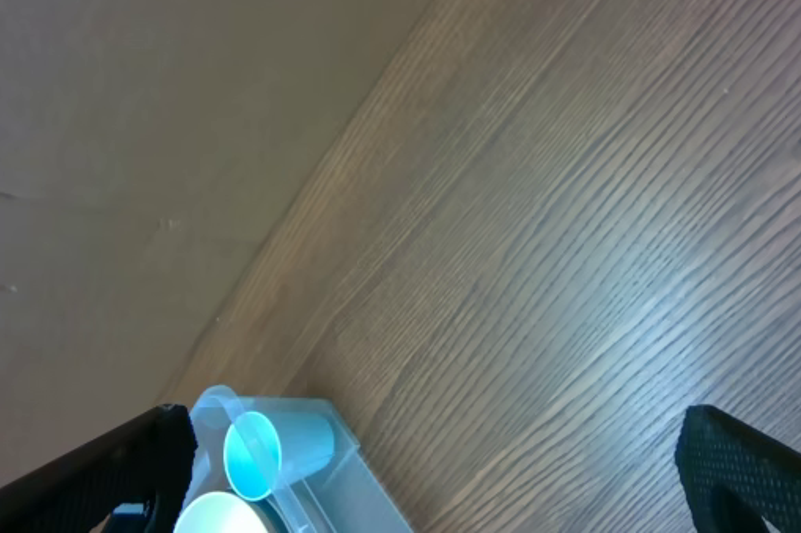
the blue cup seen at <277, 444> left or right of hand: Left
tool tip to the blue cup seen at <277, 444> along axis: 0.257 metres
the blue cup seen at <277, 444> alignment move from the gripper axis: Left by 0.132 metres, down by 0.266 metres
